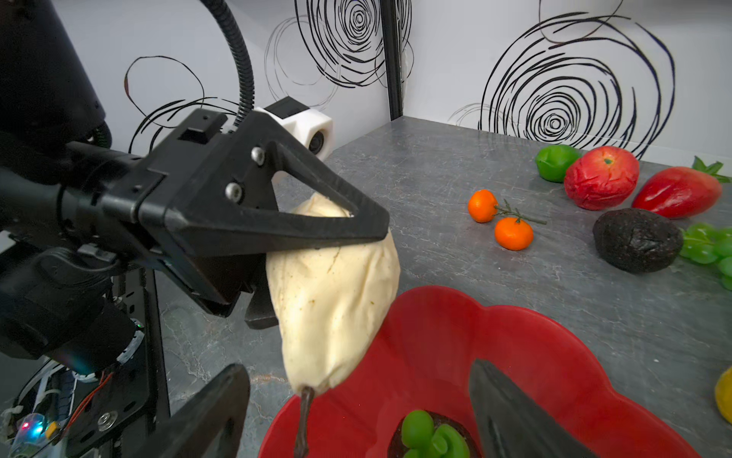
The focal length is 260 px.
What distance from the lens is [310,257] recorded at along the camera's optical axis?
108 mm

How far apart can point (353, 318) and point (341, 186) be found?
0.180 ft

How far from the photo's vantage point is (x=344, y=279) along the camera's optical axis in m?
0.105

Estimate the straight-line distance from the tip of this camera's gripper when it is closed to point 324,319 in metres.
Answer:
0.021

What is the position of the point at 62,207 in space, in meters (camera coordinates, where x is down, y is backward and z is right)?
(-0.009, -0.126, -0.145)

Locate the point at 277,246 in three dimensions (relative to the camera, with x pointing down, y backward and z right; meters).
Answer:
(0.007, -0.102, -0.032)

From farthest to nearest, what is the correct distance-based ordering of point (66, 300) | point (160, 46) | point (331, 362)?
point (160, 46), point (66, 300), point (331, 362)

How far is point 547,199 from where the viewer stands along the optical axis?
390 millimetres

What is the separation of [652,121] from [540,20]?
25.5cm

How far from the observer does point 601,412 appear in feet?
0.550

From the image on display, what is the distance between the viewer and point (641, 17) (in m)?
0.391

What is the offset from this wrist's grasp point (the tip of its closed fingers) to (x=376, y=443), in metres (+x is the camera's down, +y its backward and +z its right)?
(0.112, -0.111, 0.016)

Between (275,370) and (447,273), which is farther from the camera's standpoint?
(447,273)

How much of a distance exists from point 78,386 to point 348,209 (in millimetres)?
385

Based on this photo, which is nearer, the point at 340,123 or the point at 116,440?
the point at 116,440

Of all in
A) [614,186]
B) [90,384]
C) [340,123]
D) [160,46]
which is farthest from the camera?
[340,123]

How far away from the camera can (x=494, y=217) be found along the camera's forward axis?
1.245 ft

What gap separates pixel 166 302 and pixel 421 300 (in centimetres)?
36.3

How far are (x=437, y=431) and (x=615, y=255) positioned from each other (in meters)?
0.265

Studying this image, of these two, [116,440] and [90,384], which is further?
[90,384]

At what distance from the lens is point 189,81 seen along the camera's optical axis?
1.654 ft

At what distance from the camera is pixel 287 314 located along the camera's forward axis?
0.101 m

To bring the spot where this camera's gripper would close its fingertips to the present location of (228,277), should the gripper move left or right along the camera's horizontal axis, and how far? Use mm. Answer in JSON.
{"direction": "left", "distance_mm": 66}

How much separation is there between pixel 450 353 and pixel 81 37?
67.3cm

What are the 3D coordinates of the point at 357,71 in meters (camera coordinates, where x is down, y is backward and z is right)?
(-0.405, -0.714, 0.000)

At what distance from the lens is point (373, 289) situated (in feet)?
0.362

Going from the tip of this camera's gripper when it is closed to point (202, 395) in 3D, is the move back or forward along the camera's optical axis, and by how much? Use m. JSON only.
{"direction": "back", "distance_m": 0.020}
